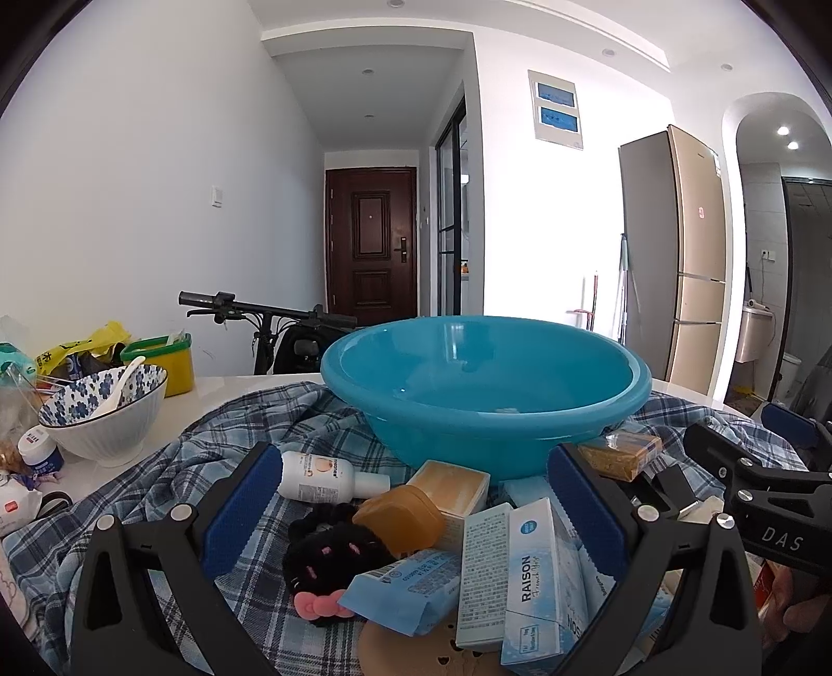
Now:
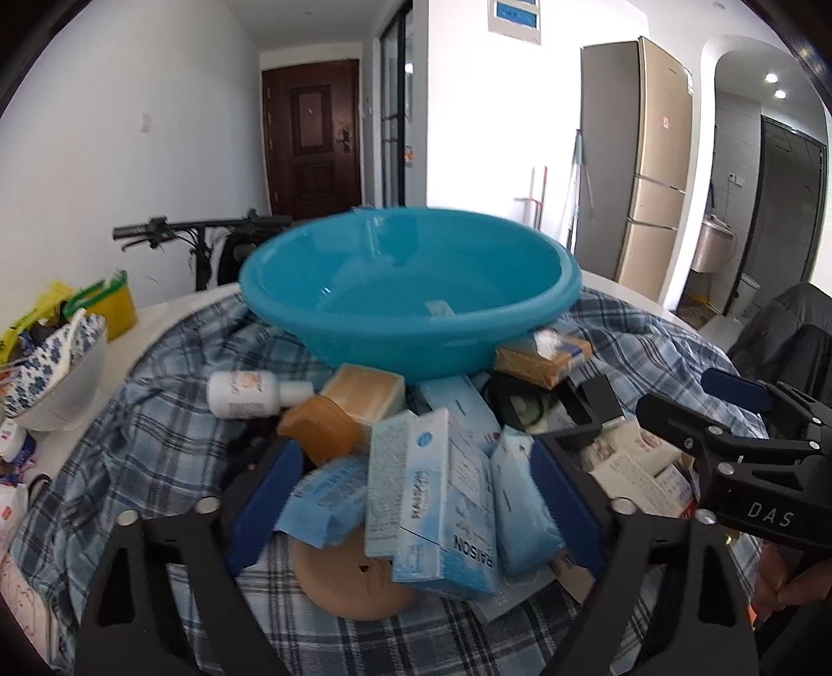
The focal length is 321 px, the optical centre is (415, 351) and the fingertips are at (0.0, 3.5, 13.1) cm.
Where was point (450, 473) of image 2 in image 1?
[558, 557]
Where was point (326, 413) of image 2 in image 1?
[414, 503]
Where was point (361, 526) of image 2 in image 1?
[451, 616]
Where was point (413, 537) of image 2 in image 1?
[525, 619]
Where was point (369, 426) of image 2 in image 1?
[459, 519]
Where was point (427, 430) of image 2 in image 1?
[530, 519]
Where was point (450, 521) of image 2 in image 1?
[563, 601]
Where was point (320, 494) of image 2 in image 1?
[411, 581]
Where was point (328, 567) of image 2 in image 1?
[405, 660]
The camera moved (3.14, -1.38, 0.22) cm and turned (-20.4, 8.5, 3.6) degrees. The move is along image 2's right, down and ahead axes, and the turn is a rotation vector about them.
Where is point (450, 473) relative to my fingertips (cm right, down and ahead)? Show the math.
In image 1: (558, 557)
Lens distortion: too large to triangulate
Estimated depth ≈ 13.4 cm
Right of the camera ≈ 1.5 cm
Down from the camera ≈ 5.4 cm
From the fingertips = (right, down, depth) − fingertips = (1.5, 5.4, 13.4) − (0.0, 3.5, 13.1) = (1.5, 1.9, 0.3) cm
Between the fingers? no
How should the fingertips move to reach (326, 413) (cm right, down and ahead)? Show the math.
In image 1: (414, 503)
Lens distortion: too large to triangulate
Estimated depth ≈ 18.6 cm
Right of the camera ≈ -5.4 cm
Down from the camera ≈ 3.8 cm
From the fingertips = (right, down, depth) − fingertips = (-5.4, 3.8, 18.6) − (0.0, 3.5, 13.1) = (-5.4, 0.3, 5.5) cm
Between the fingers? no
